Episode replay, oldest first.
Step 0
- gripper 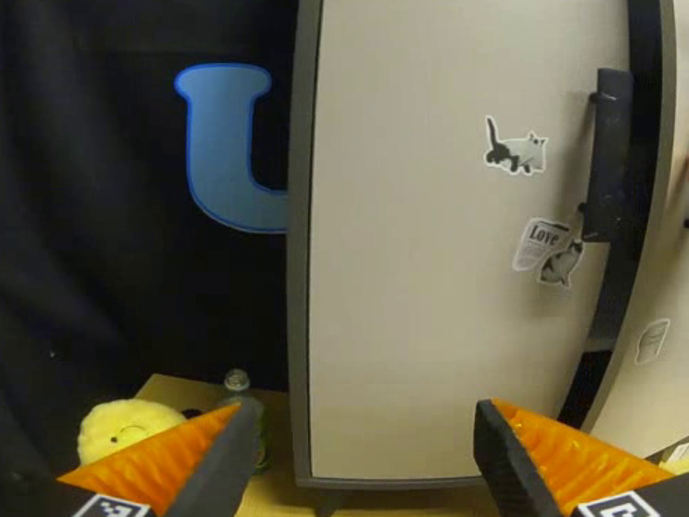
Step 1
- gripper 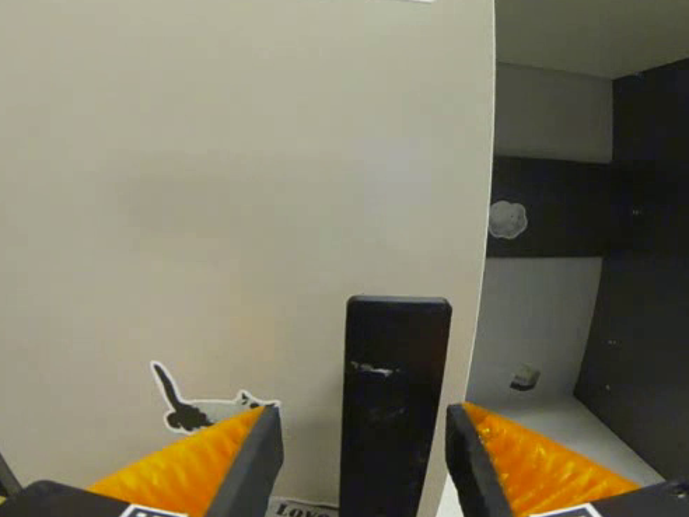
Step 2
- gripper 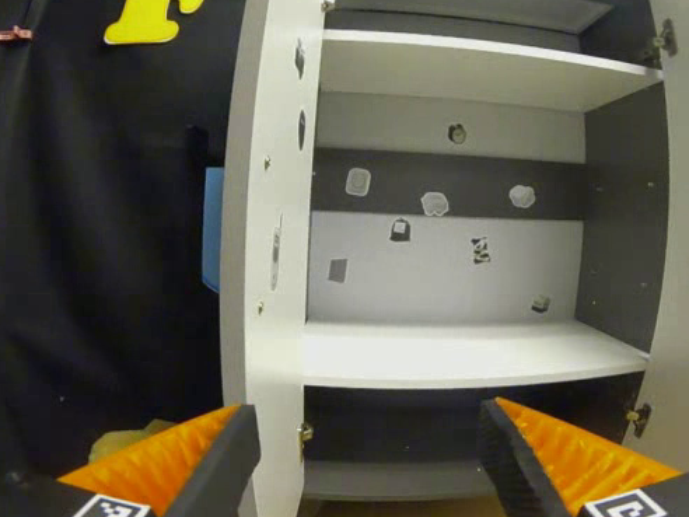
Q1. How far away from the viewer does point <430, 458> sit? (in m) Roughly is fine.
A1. 0.64 meters.

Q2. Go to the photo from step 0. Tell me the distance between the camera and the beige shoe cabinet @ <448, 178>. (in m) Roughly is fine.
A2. 0.33 meters.

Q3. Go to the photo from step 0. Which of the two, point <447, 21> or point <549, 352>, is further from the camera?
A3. Point <549, 352>.

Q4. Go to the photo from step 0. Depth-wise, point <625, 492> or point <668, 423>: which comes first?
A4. Point <625, 492>.

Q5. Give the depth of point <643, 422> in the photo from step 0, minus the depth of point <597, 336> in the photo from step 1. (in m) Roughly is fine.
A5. -0.08 meters.

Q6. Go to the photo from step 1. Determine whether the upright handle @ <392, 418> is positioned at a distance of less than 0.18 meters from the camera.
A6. Yes.

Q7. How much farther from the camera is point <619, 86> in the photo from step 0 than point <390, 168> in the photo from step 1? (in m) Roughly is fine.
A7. 0.11 meters.

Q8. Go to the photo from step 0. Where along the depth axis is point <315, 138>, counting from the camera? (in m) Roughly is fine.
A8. 0.32 meters.

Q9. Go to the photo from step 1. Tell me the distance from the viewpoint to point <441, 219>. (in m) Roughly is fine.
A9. 0.15 meters.

